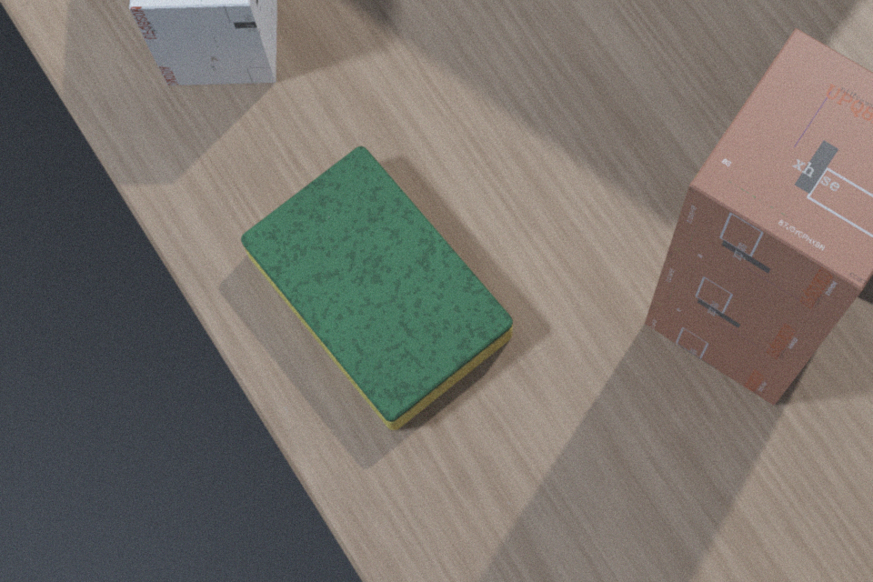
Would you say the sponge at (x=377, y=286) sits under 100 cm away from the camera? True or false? True
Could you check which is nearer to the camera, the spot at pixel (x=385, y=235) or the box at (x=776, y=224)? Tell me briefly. The box at (x=776, y=224) is in front.
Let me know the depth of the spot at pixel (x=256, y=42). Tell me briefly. 75.4 cm or so.
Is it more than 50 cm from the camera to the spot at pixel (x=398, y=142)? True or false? True
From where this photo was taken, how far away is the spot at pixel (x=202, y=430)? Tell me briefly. I'd say 162.9 cm.
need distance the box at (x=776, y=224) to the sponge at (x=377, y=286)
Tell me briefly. Around 22.6 cm.
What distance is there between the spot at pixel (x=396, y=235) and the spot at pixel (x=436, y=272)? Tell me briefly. Straight line: 2.6 cm.
